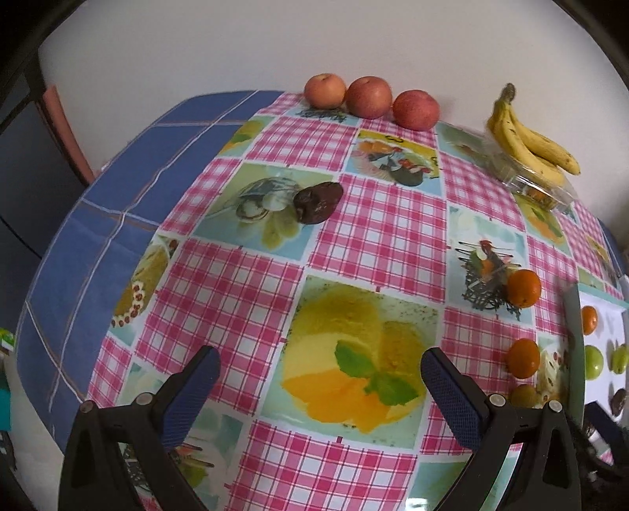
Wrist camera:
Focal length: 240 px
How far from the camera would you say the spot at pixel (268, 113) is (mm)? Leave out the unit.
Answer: 329
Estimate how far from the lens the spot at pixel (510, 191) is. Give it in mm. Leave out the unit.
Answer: 262
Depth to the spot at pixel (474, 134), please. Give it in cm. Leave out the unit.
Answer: 34
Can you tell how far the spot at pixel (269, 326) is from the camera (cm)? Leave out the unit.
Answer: 18
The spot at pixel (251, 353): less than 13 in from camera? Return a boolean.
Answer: True
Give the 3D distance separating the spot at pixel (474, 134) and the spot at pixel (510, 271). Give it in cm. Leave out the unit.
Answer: 32
